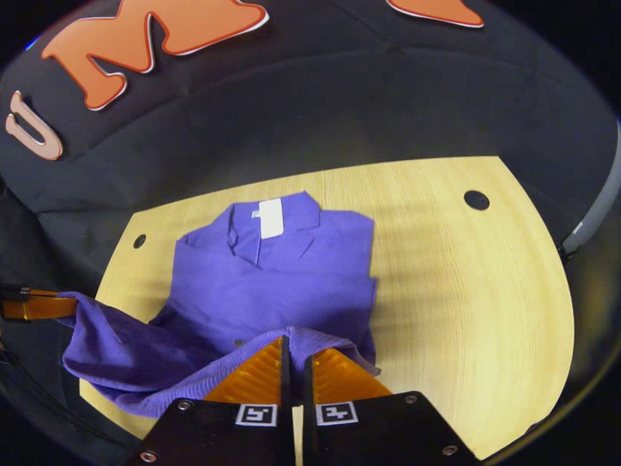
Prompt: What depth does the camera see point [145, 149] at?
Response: 38.4 cm

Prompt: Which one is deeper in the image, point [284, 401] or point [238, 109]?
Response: Point [238, 109]

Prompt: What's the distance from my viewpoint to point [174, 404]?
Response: 5.5 cm

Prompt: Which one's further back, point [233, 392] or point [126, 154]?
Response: Point [126, 154]

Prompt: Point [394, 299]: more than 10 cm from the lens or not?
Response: Yep

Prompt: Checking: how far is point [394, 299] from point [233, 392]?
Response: 28.9 cm

